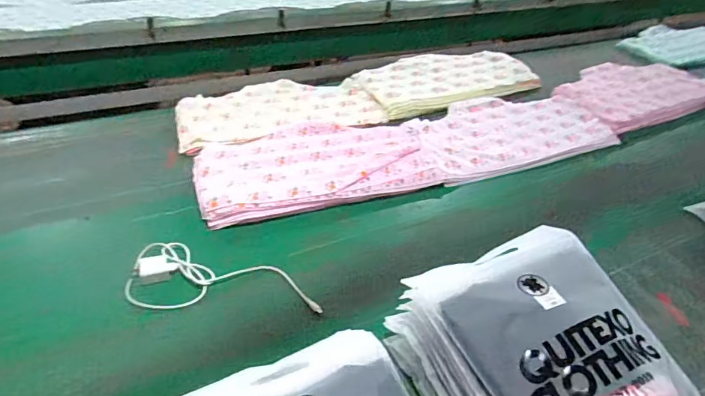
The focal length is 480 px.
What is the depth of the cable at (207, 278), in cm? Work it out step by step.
Edges: (124, 296), (317, 302)
Real span ≈ 29.8 cm
Span in the image = √((317 - 124)² + (302 - 296)²) = 193 px
Depth = focal length × real span / span in the image = 480 × 29.8 / 193 = 74.1 cm
